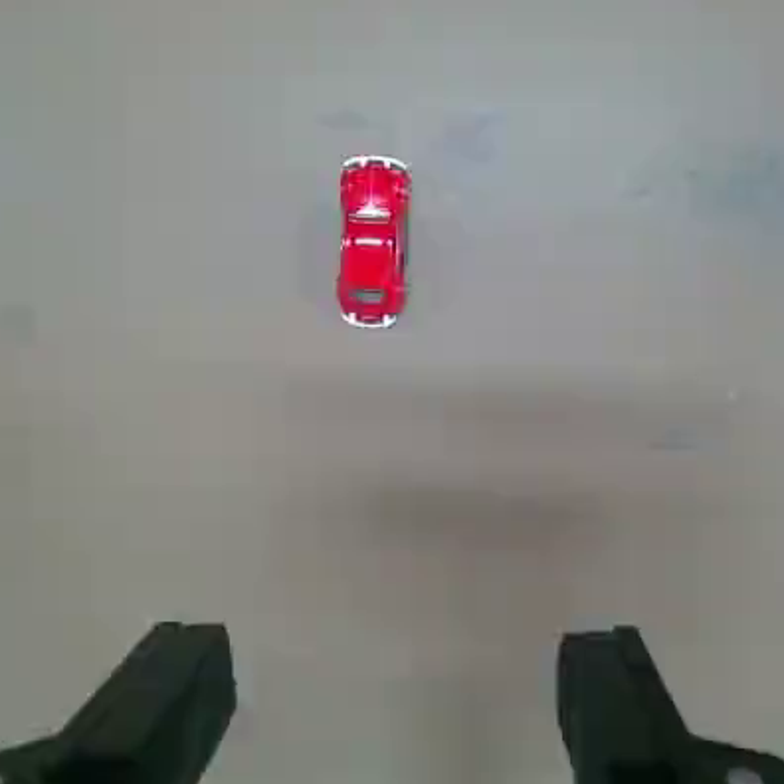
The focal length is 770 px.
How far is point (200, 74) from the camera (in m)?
0.520
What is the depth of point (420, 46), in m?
0.511
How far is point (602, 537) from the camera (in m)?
0.575
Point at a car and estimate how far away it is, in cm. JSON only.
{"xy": [373, 242], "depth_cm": 51.0}
